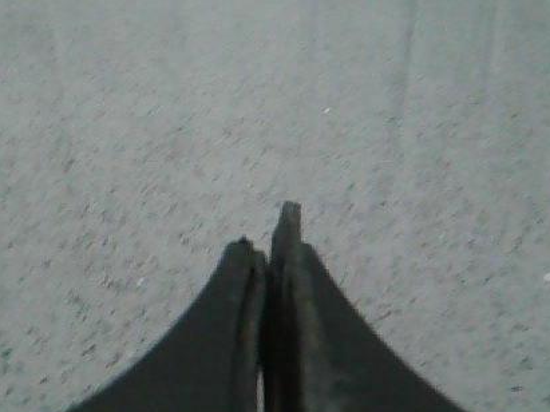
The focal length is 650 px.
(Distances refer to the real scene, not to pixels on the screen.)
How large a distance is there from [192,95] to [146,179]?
0.115 metres

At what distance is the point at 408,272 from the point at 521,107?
0.210 meters

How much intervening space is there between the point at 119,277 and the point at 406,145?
184 mm

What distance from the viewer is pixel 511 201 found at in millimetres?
317

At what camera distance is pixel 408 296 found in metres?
0.254

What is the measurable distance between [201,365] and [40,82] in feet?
1.300

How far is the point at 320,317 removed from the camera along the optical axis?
0.303 feet

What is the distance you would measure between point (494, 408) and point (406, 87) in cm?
28.0

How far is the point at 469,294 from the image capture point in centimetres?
25.6

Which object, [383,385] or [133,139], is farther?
[133,139]

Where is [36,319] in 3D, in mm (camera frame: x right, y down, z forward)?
(-83, 39, 236)

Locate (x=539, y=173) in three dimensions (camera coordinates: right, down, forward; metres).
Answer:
(0.138, -0.017, 0.344)

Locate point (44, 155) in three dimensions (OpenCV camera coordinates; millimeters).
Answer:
(-119, -26, 341)

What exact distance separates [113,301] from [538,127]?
27.8 centimetres

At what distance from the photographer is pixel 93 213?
11.61 inches

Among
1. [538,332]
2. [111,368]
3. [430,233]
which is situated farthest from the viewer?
[430,233]

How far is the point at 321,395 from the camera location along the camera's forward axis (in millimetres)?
73

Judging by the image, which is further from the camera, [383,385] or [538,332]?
[538,332]

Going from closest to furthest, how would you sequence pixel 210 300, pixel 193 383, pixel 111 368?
1. pixel 193 383
2. pixel 210 300
3. pixel 111 368

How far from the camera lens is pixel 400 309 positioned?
9.72 inches

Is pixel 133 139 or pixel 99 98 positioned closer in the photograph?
pixel 133 139

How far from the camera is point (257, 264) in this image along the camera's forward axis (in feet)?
0.385

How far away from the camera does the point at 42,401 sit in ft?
0.673
